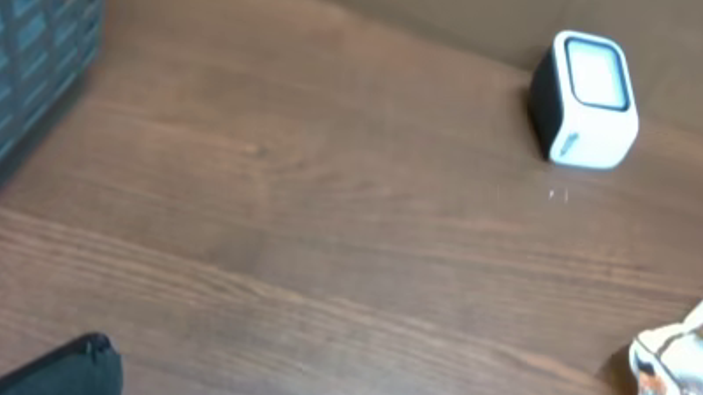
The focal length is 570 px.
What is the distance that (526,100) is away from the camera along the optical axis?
63.2cm

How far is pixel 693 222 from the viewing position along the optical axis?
56.6cm

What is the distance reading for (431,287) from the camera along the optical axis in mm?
439

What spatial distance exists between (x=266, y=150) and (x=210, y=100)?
71mm

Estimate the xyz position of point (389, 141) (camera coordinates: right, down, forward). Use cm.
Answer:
(3.6, -5.3, 53.2)

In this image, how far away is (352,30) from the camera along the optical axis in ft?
2.084

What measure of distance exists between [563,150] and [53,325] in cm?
45.1

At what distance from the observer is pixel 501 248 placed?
48.1 cm

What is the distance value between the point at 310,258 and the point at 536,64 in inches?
16.18

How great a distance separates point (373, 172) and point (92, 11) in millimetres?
245

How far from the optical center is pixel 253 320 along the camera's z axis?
0.389 m

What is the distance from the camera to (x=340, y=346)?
1.281ft

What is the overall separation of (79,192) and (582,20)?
1.747 ft

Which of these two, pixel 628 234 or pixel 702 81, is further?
pixel 702 81

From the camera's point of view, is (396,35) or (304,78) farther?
(396,35)

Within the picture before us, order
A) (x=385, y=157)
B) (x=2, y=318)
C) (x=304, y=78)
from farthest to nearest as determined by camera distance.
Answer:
(x=304, y=78) > (x=385, y=157) > (x=2, y=318)

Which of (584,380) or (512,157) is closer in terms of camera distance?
(584,380)

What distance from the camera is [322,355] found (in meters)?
0.384

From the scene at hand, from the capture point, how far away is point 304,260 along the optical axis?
1.404 ft

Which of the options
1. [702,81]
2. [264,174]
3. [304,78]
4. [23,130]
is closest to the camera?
[23,130]

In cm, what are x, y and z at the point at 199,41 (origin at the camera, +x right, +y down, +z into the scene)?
(-14.4, -15.1, 56.0)

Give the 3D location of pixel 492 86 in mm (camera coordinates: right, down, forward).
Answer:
(162, -126, 632)

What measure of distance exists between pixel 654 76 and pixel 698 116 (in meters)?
0.087
